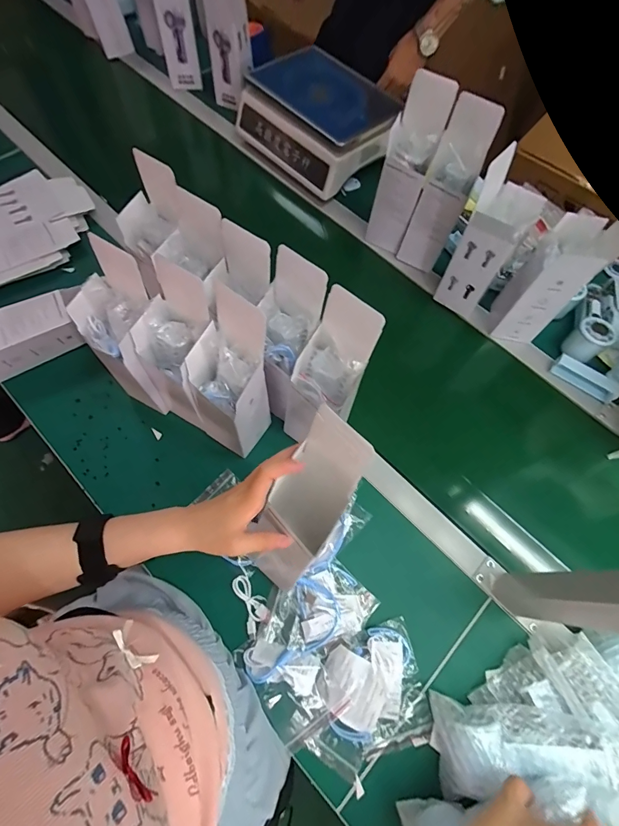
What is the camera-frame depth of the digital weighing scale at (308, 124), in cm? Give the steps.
Edge pixels: (251, 70), (373, 161)
Physical span parallel to the image plane ≈ 31.3 cm
Span in pixels = sqrt((373 - 251)^2 + (161 - 70)^2) = 152 px
Focal length ≈ 380 px
Depth = focal length * physical span / span in pixels = 380 * 31.3 / 152 = 78.2 cm
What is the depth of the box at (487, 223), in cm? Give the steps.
Edge pixels: (515, 143), (436, 301)
Physical span parallel to the image plane ≈ 27.6 cm
Span in pixels = sqrt((515 - 436)^2 + (301 - 143)^2) = 177 px
Depth = focal length * physical span / span in pixels = 380 * 27.6 / 177 = 59.3 cm
